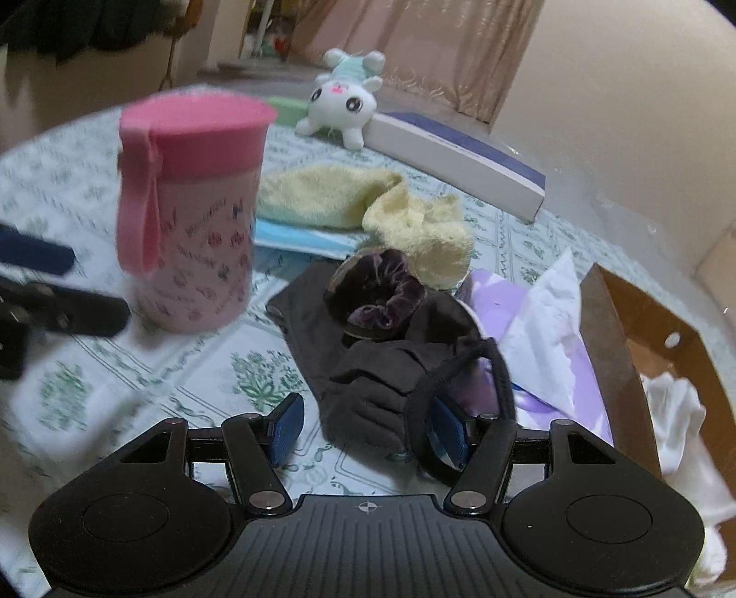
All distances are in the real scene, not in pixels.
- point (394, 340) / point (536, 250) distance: 0.35 meters
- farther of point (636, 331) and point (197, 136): point (636, 331)
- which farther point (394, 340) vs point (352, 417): point (394, 340)
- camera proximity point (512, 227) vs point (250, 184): point (250, 184)
